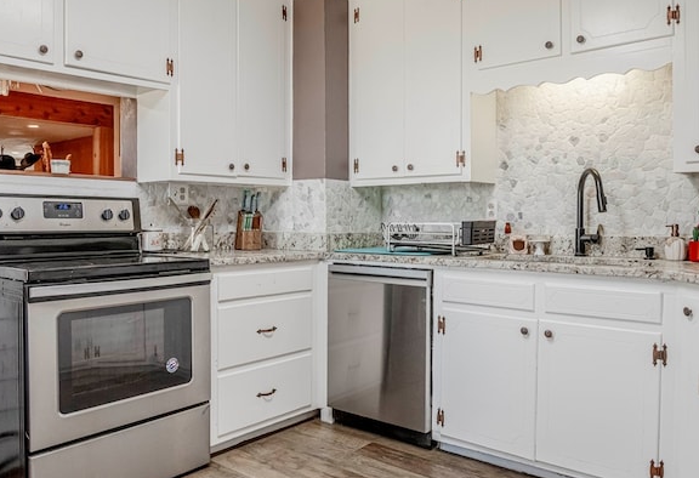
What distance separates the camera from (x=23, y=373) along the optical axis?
7.02ft

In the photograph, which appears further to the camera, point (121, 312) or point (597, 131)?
point (597, 131)

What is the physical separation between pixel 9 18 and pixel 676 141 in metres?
2.75

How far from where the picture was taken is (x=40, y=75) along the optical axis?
2.65 metres

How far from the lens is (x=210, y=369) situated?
276 cm

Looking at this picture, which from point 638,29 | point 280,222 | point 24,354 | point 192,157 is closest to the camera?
point 24,354

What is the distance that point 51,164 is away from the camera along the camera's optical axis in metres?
2.85

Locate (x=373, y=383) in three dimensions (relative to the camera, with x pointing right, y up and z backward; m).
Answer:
(0.12, -0.73, -3.08)

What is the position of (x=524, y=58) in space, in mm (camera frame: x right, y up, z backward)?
(834, 856, -2915)

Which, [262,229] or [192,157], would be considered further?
[262,229]

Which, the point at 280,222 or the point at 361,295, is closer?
the point at 361,295

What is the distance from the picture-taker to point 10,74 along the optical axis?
2.58 metres

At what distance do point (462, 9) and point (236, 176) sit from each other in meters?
1.47

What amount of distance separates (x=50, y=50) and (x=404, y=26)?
180 cm

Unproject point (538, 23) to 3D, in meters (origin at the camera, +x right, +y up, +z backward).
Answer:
(0.88, 1.01, -2.87)

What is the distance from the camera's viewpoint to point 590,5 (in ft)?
8.94

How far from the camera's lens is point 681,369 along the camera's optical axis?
2.19m

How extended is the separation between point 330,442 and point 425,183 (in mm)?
1486

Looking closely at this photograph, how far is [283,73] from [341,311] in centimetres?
144

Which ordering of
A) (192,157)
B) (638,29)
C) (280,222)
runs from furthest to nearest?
(280,222), (192,157), (638,29)

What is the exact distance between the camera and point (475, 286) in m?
2.75

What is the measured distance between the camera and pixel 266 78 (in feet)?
11.4

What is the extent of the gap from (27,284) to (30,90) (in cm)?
119
